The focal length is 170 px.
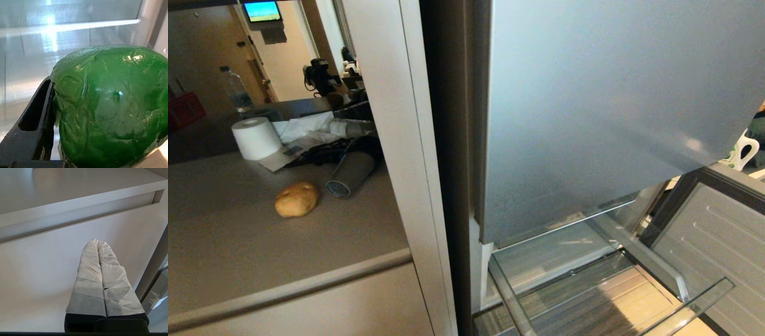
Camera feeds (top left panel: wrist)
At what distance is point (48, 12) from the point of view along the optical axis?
1.526ft

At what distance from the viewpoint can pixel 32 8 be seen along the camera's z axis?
0.442 m

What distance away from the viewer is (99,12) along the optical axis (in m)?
0.517

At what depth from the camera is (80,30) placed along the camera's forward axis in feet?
1.772

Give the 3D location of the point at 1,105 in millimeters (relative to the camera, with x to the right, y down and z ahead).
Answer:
(-268, 68, 583)

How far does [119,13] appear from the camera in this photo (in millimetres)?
543

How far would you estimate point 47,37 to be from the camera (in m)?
0.514

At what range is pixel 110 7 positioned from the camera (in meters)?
0.518

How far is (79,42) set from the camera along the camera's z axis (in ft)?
1.867

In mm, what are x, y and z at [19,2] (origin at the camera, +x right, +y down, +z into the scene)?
(-153, -194, 422)

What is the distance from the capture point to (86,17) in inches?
20.29
